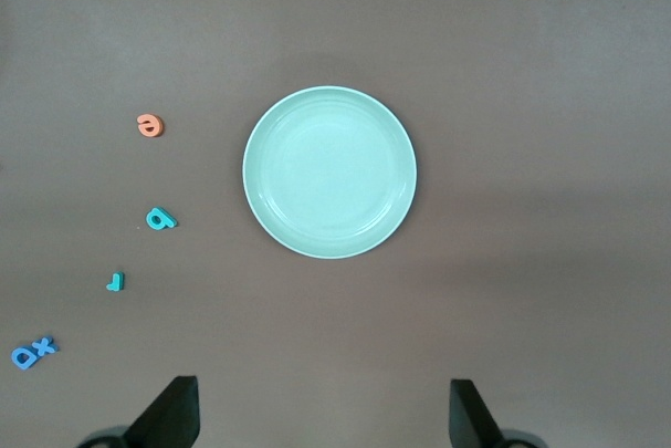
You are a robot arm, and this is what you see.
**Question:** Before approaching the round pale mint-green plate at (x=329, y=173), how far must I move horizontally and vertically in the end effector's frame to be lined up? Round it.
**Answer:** 2 centimeters left / 9 centimeters up.

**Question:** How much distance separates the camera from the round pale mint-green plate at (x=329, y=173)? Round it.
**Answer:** About 51 centimeters.

